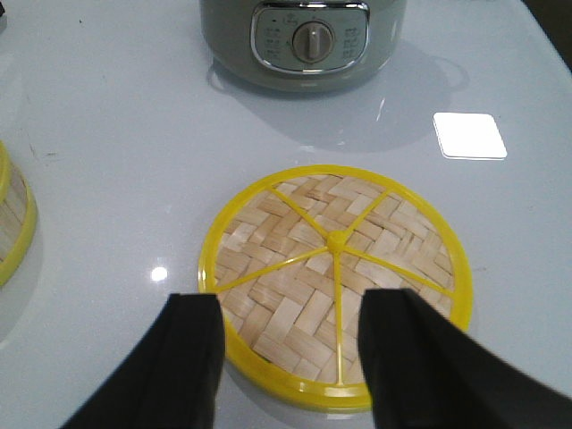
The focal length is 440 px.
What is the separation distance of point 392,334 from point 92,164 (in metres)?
0.417

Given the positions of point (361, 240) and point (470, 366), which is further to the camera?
point (361, 240)

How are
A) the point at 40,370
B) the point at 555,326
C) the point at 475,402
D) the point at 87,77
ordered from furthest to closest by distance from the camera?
the point at 87,77, the point at 555,326, the point at 40,370, the point at 475,402

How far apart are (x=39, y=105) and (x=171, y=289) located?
11.60 inches

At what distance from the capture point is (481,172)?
1.487ft

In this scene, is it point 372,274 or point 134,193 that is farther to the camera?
point 134,193

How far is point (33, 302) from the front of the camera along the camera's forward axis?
1.143 ft

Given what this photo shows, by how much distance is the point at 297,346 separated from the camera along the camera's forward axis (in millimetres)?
302

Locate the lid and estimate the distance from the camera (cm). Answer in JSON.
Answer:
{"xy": [335, 278], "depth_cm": 32.4}

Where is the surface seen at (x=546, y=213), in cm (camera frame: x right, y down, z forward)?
(25.0, 0.8, 42.2)

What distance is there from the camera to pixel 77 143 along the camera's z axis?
464mm

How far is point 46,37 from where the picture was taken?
590mm

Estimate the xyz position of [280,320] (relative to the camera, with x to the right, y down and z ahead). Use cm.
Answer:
(-0.2, 8.2, 31.0)

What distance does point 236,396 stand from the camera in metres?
0.308

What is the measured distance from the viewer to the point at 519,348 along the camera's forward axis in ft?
1.104

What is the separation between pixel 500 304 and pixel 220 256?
23.0 centimetres

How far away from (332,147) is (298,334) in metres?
0.229

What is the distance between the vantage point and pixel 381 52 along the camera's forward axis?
19.45 inches
